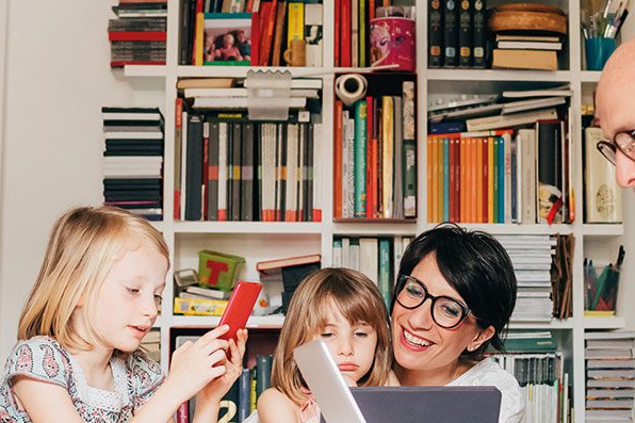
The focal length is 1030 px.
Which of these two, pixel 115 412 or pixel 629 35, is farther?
pixel 629 35

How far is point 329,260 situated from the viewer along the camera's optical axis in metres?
3.22

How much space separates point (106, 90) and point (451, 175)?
3.94 feet

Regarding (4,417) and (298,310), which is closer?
(4,417)

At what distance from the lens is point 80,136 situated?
3.48 metres

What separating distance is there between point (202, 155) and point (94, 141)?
0.45 m

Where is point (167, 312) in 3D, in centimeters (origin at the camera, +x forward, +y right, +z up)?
(312, -46, -31)

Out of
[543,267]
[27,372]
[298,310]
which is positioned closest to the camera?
[27,372]

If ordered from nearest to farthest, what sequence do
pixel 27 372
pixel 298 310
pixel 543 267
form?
pixel 27 372 → pixel 298 310 → pixel 543 267

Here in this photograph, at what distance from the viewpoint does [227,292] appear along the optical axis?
3207 millimetres

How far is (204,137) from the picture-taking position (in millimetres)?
3261

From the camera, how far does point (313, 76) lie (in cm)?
327

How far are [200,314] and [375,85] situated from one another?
917mm

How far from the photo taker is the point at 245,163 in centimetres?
327

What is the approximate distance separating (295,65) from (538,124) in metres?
0.80

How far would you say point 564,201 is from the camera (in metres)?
3.28

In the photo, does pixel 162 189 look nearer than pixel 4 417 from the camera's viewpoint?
No

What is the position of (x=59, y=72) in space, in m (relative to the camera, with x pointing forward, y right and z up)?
(3.51, -0.88, 0.47)

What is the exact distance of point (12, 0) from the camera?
3543 millimetres

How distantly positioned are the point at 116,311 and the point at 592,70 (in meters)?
2.11

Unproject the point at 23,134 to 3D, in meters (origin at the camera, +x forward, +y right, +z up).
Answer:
(3.48, -0.99, 0.26)

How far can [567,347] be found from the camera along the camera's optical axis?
3273 mm

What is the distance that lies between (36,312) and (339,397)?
841mm
